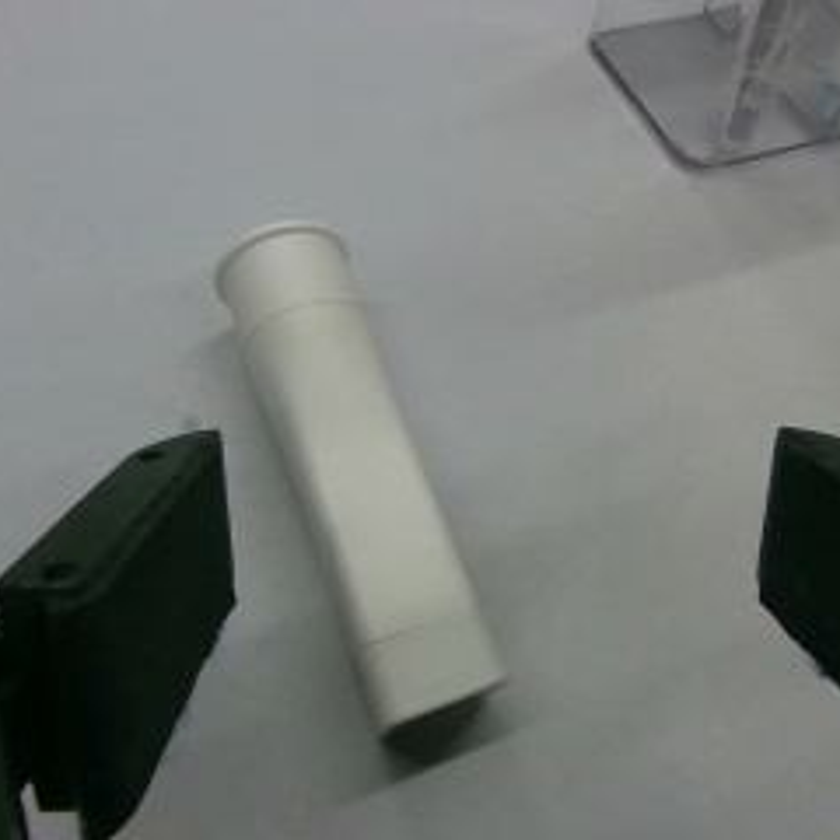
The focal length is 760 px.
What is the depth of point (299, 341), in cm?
13.2
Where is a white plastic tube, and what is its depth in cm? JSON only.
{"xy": [425, 656], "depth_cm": 11.0}
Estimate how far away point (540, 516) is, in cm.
14.5
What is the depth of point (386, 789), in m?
0.119
